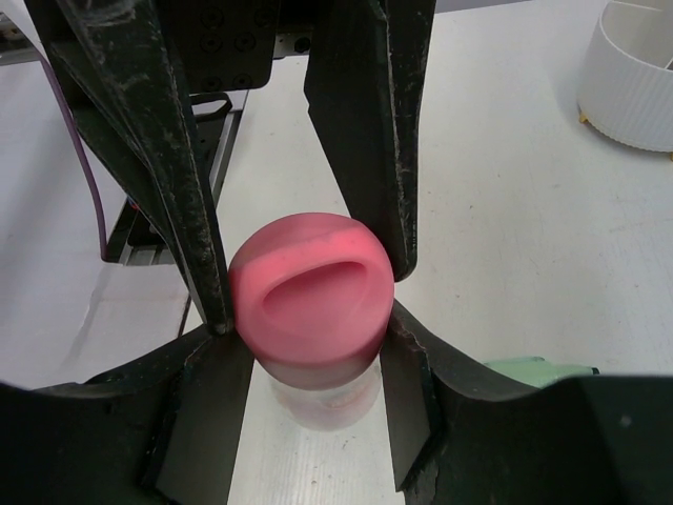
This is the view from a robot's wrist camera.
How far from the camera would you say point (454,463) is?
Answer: ~0.061 m
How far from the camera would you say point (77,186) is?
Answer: ~0.516 m
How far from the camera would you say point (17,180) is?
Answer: ~0.550 m
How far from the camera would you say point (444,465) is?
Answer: ~0.065 m
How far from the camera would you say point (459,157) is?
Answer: ~0.425 m
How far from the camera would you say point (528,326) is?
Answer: ~0.322 m
